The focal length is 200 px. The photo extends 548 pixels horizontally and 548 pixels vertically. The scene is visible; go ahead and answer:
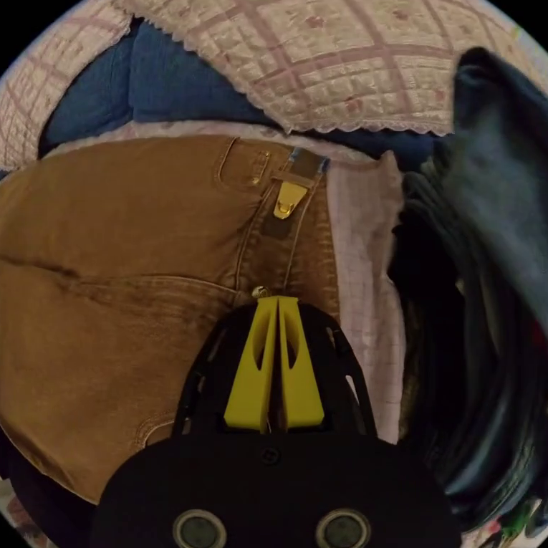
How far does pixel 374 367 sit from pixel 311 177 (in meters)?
0.286

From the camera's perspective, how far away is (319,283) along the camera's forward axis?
0.229m

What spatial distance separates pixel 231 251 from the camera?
8.72 inches

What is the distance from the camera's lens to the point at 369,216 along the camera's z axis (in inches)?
11.46

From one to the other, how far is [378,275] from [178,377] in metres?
0.255

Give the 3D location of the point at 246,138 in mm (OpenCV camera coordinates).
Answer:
(-52, -249, 329)

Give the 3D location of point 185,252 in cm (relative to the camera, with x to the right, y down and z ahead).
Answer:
(-9.6, -2.5, 21.0)

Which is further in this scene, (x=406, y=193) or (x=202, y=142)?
(x=202, y=142)

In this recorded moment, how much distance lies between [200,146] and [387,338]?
0.409 metres

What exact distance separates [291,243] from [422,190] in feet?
0.580

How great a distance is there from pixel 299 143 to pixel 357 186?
150 mm

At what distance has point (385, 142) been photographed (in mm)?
310

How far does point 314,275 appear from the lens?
232 millimetres

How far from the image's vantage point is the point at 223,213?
0.805ft

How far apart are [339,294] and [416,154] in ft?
1.048

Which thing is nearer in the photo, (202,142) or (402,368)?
(402,368)

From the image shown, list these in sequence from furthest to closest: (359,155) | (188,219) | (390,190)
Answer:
1. (359,155)
2. (390,190)
3. (188,219)

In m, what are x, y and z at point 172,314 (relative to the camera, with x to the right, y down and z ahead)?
(-0.096, 0.036, 0.175)

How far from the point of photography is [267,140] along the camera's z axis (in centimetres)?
33.4

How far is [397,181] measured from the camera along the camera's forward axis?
26.9 centimetres

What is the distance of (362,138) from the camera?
326mm

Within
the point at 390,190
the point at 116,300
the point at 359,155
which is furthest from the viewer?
the point at 359,155

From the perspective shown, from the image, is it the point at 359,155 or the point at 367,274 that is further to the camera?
the point at 359,155
